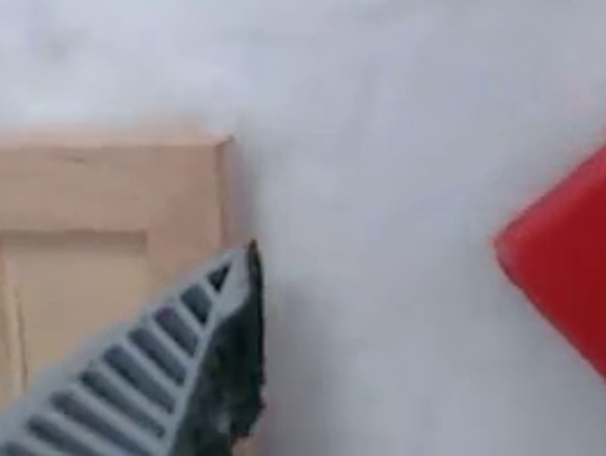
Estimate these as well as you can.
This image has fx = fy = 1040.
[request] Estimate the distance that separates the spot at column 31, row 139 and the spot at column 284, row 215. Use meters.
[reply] 0.032 m
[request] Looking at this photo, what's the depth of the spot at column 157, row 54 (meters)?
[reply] 0.125 m
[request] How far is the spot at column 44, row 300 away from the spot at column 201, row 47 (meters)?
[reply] 0.039 m
